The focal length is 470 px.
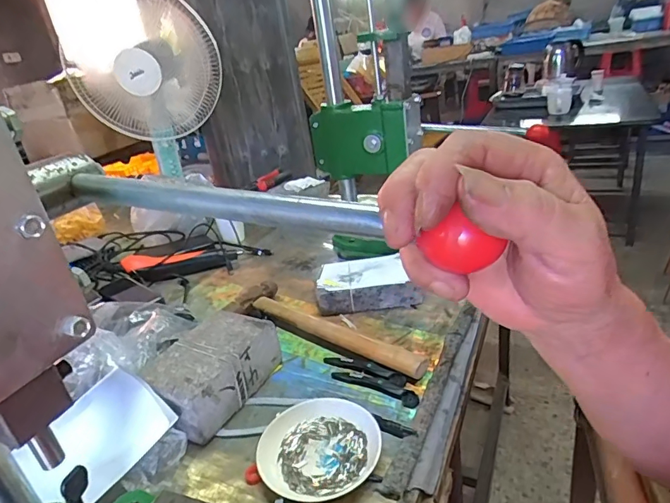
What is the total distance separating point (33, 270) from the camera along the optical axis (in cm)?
21.6

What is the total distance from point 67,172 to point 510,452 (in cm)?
103.9

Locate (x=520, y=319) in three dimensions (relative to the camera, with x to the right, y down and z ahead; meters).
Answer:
(0.085, 0.031, 0.214)

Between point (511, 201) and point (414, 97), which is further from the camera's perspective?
point (414, 97)

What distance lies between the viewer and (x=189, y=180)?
3.421 feet

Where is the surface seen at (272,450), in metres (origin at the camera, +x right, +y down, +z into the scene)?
(-0.063, 0.201, 0.471)

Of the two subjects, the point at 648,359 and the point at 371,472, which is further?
the point at 371,472

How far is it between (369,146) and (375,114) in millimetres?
54

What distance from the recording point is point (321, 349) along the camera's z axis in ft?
2.00

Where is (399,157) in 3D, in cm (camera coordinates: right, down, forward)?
(10.5, -15.5, 76.4)

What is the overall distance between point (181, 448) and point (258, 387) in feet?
0.39

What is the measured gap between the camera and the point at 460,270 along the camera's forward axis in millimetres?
190

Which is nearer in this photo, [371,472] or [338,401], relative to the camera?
[371,472]

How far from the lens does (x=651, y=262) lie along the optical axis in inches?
57.95

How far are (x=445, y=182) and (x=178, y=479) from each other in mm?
421

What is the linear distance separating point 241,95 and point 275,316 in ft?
4.33

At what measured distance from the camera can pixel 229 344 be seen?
21.61 inches

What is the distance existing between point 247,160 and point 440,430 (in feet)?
5.46

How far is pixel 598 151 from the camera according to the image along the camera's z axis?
7.260ft

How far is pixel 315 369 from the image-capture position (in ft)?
1.90

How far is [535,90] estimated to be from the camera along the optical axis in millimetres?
1694

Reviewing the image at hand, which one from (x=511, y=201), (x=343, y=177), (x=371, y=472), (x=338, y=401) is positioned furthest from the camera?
(x=343, y=177)

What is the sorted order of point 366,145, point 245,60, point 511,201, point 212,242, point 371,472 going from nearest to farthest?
1. point 511,201
2. point 371,472
3. point 366,145
4. point 212,242
5. point 245,60
